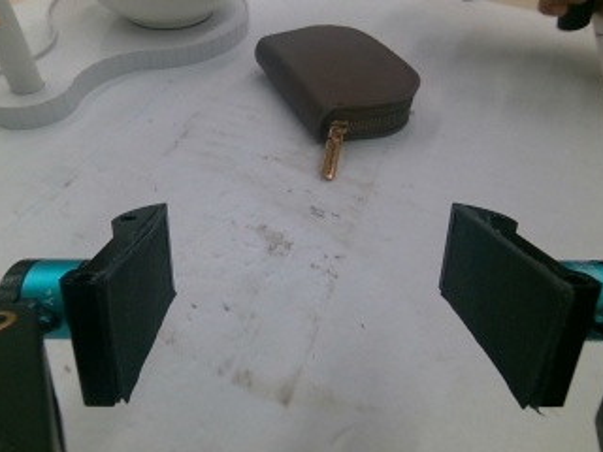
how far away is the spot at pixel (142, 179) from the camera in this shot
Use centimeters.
Looks like 22.3 centimeters.

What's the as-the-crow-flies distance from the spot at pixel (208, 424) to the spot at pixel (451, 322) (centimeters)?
The distance is about 11.1 centimeters.

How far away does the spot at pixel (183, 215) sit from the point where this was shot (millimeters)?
I'd say 209 millimeters.

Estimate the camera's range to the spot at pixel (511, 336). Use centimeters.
Roughly 8.5 centimeters from the viewpoint.

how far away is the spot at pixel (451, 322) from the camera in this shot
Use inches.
7.3 inches, roughly.

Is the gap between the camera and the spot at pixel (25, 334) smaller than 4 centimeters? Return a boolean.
False

